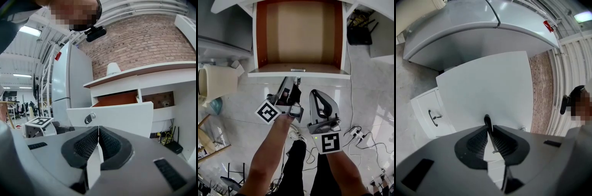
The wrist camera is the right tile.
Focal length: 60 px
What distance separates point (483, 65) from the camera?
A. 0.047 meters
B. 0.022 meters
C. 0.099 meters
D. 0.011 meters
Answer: C.
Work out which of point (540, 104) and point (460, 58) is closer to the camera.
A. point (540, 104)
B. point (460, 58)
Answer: B.
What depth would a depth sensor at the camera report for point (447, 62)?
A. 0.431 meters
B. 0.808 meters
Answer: A.
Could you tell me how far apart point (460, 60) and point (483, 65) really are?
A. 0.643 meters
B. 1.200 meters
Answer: A.
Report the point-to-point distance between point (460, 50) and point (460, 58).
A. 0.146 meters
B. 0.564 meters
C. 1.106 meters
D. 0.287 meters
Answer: A.
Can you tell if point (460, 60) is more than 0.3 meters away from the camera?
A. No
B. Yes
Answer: B.
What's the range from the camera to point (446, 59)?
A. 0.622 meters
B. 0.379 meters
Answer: B.
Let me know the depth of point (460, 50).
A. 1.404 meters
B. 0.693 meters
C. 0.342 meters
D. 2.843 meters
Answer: C.
